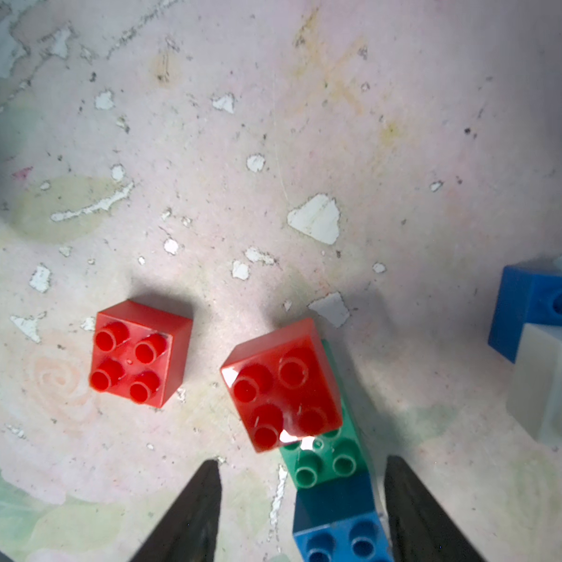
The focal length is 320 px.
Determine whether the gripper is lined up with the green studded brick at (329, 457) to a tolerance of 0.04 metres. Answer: yes
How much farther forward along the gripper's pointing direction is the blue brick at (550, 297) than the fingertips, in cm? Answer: 3.1 centimetres
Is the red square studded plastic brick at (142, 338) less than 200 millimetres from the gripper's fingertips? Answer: yes
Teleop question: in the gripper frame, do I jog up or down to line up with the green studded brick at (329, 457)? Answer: down
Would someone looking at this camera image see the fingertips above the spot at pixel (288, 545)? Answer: yes
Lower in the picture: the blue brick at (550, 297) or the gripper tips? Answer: the gripper tips
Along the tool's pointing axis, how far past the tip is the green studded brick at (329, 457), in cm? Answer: 2.3 centimetres
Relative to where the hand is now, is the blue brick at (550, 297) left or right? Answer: right
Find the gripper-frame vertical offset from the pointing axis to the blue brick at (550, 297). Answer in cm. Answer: 3.8 centimetres up
